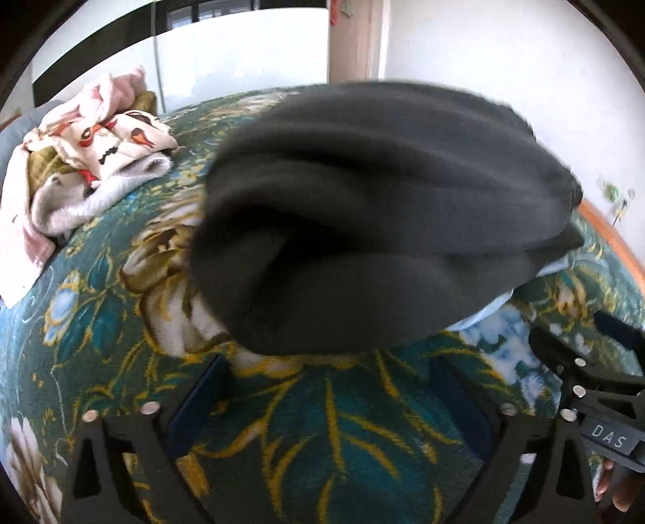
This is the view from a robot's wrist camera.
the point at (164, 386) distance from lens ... 98 mm
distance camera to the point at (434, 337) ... 118 mm
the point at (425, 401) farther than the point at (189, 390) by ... 24 mm
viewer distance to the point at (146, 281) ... 142 mm
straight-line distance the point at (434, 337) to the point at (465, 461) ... 67 mm
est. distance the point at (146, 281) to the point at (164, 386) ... 83 mm
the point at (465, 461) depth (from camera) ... 74 mm
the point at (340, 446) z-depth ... 85 mm
